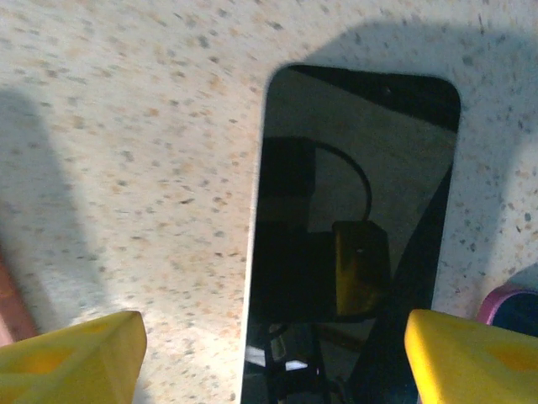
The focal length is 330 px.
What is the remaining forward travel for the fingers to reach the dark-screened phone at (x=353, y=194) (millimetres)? Moving straight along its axis, the tool tip reaches the level of the dark-screened phone at (x=353, y=194) after 49 mm.
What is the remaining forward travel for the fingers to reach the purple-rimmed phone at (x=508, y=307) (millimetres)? Moving straight along its axis, the tool tip reaches the level of the purple-rimmed phone at (x=508, y=307) after 25 mm.
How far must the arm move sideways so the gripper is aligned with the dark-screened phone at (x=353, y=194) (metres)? To line the gripper up with the dark-screened phone at (x=353, y=194), it needs to move 0.031 m to the right.
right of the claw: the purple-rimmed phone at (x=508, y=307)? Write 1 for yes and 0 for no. 1
